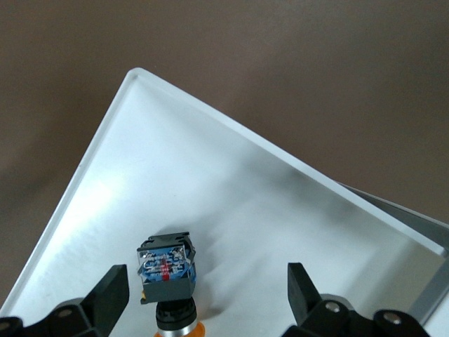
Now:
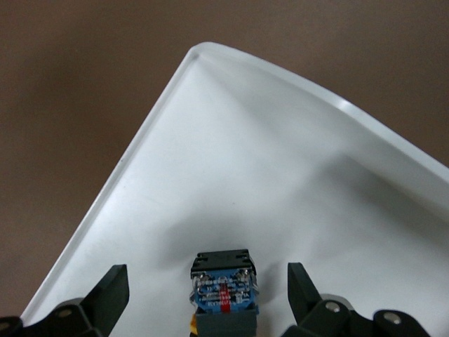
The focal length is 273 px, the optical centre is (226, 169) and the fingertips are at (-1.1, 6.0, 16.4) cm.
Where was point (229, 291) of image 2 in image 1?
[167, 264]
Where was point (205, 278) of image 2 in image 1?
[148, 255]
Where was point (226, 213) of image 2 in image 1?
[169, 203]
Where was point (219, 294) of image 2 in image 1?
[159, 267]
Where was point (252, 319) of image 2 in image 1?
[187, 284]
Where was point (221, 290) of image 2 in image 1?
[161, 264]
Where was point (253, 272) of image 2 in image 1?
[187, 249]
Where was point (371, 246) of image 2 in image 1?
[287, 224]
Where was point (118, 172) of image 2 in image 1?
[79, 174]
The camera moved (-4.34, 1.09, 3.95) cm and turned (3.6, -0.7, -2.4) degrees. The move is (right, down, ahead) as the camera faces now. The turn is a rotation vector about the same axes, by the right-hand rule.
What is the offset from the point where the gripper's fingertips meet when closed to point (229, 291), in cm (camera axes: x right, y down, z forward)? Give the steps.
Same point in image 1: (167, 264)
Lens distortion: small
Without the rotation = (167, 264) rotated by (-3.6, 0.7, 2.4) degrees = (165, 281)
Parallax in x = 165 - 229 = -64 px
Pixels from centre = 165 - 226 = -61 px
Depth = (focal length * move right - pixels from centre * move ahead) / parallax = (273 * (-4.34) - (-61) * 3.95) / (-64) = (-1184.82 - (-240.95)) / (-64) = -943.87 / (-64) = 14.7 cm
Right of the camera = (x - centre x) * depth / focal length = (229 - 226) * 14.7 / 273 = 0.2 cm
Down from the camera = (y - centre y) * depth / focal length = (291 - 169) * 14.7 / 273 = 6.6 cm
From the fingertips = (right, down, depth) - fingertips = (0.2, 6.6, 14.7) - (-1.1, 6.0, 16.4) = (1.3, 0.6, -1.7) cm
Between the fingers? yes
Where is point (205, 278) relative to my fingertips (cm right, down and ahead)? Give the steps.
Same point in image 1: (148, 255)
Lens distortion: small
Without the rotation = (148, 255) rotated by (-3.6, 0.7, 2.4) degrees = (146, 271)
Parallax in x = 146 - 205 = -59 px
Pixels from centre = 146 - 226 = -80 px
Depth = (focal length * move right - pixels from centre * move ahead) / parallax = (273 * (-4.34) - (-80) * 3.95) / (-59) = (-1184.82 - (-316)) / (-59) = -868.82 / (-59) = 14.7 cm
Right of the camera = (x - centre x) * depth / focal length = (205 - 226) * 14.7 / 273 = -1.1 cm
Down from the camera = (y - centre y) * depth / focal length = (278 - 169) * 14.7 / 273 = 5.9 cm
From the fingertips = (right, down, depth) - fingertips = (-1.1, 5.9, 14.7) - (-1.1, 6.0, 16.4) = (0.0, -0.1, -1.7) cm
Between the fingers? yes
